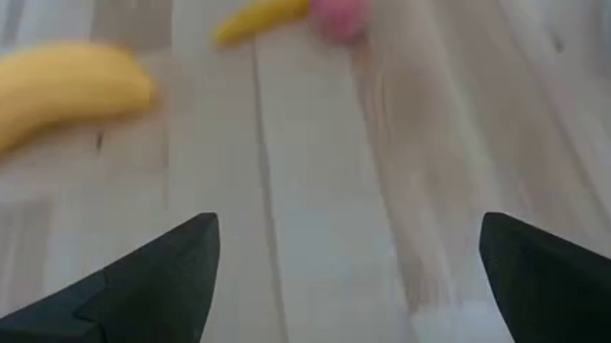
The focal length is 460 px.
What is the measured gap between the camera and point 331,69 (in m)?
0.214

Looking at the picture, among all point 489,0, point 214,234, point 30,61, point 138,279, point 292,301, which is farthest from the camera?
point 489,0

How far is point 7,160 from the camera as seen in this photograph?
21.3cm

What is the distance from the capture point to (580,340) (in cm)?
7.4

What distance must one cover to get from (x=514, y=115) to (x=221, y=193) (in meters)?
0.127

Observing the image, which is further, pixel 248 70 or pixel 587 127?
pixel 248 70

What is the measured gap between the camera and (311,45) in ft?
0.728

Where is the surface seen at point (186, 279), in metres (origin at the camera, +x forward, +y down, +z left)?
(0.085, 0.020, 0.022)

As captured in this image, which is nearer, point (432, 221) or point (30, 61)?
point (432, 221)

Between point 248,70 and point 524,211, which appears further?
point 248,70

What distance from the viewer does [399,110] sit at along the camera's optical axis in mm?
199

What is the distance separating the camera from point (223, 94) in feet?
0.705

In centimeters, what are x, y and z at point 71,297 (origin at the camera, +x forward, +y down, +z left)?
(6.6, 1.8, 3.3)

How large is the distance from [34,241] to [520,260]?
0.187 m

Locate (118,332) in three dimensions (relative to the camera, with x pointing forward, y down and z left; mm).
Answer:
(63, 22, 25)

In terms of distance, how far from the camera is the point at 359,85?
0.682ft

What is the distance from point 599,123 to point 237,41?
0.549ft

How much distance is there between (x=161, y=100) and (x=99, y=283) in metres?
0.160

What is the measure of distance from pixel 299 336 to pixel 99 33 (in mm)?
190

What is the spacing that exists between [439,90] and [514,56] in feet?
0.128

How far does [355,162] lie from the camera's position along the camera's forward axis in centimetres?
19.0

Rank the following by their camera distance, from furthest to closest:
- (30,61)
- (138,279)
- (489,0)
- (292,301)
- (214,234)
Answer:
1. (489,0)
2. (30,61)
3. (292,301)
4. (214,234)
5. (138,279)

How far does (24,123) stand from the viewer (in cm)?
20.2
